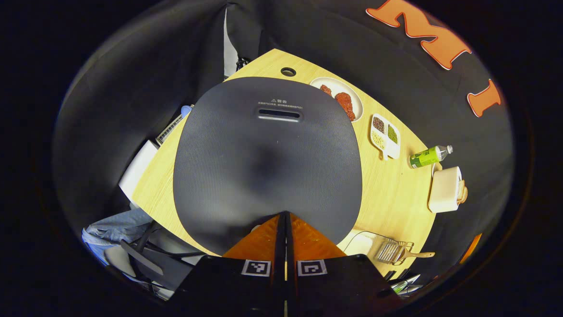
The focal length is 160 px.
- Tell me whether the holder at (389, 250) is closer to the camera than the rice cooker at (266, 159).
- No.
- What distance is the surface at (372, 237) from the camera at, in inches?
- Estimated at 14.4 in.
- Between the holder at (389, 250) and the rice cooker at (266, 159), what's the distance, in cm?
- About 59.3 cm.
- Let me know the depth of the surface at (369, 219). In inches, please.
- Maybe 14.4 in.
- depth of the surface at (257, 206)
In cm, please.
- Estimated at 13.7 cm.
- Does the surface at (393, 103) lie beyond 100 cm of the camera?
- No.
